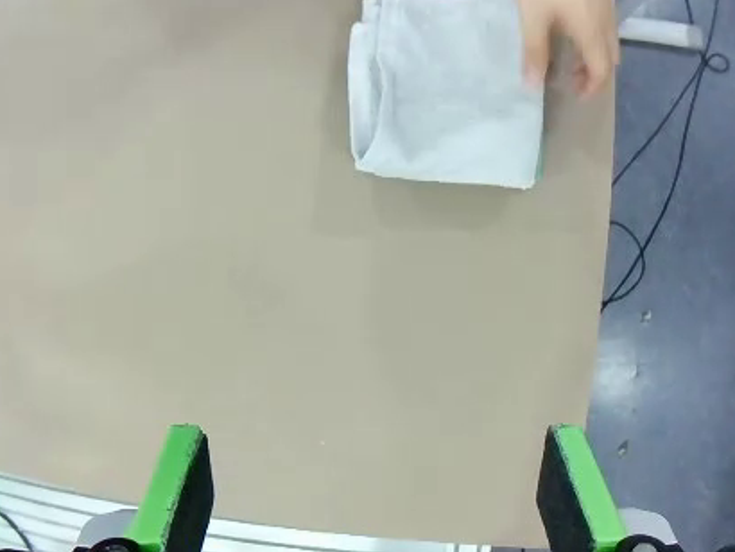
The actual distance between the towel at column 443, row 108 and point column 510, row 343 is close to 24 centimeters.
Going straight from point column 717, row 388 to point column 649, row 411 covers 20 centimeters.
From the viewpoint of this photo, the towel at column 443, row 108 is 58 centimeters away.
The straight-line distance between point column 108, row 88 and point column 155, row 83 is 6 centimeters.
